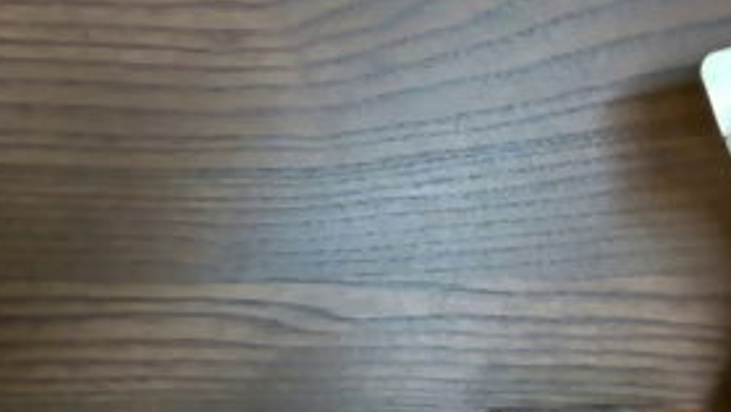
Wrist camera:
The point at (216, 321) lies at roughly 0.30 m from the camera.
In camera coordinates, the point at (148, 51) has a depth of 0.30 m.
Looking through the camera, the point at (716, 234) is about 0.32 m away.
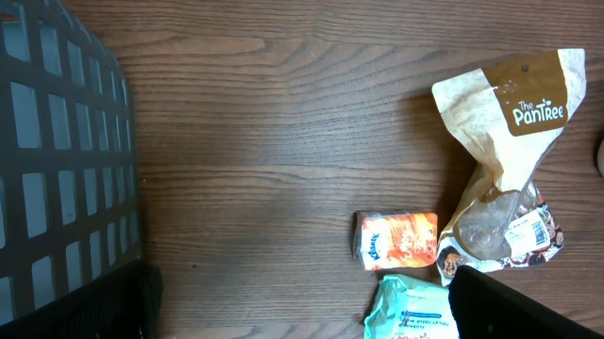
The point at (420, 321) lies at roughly 0.30 m from the camera.
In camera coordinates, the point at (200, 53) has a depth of 0.29 m.
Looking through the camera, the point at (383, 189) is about 0.31 m away.
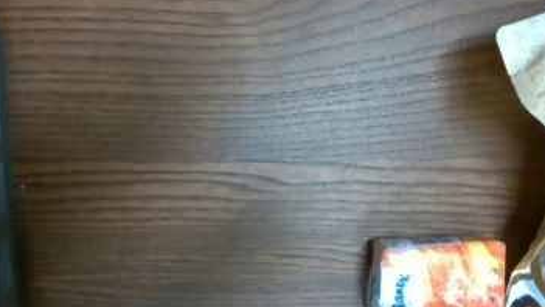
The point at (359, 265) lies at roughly 0.31 m from the camera.
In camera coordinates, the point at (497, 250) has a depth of 0.29 m.
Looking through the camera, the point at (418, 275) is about 0.28 m away.
